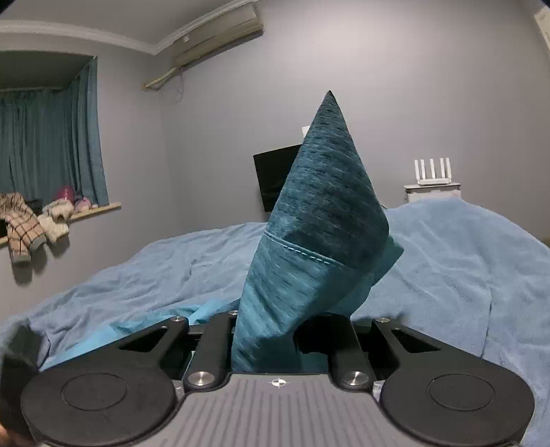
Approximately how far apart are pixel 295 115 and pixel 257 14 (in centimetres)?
116.7

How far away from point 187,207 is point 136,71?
166.0 cm

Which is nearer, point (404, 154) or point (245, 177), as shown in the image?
point (404, 154)

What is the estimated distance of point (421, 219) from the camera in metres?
0.689

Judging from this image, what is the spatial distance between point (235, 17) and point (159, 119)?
1344 millimetres

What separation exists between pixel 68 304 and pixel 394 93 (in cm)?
215.6

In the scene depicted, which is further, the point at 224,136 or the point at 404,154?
the point at 224,136

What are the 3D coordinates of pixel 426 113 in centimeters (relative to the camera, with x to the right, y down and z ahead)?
(106.4, -78.8, 153.1)

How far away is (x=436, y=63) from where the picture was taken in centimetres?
141.3

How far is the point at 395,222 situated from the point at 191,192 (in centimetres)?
213.1

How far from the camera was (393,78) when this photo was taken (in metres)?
1.589

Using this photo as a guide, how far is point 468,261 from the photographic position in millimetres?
421

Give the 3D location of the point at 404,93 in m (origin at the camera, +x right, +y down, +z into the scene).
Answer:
(0.926, -0.941, 1.579)

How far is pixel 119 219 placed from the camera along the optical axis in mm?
2064

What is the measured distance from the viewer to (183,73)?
2330 millimetres

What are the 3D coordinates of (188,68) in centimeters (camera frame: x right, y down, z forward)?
(-87.6, -160.8, 229.0)

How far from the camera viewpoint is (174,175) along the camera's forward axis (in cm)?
256.8

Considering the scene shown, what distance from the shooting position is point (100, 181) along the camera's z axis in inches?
75.94

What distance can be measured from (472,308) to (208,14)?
299.9 cm

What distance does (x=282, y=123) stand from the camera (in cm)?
202.3

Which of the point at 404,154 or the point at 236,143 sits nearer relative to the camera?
the point at 404,154
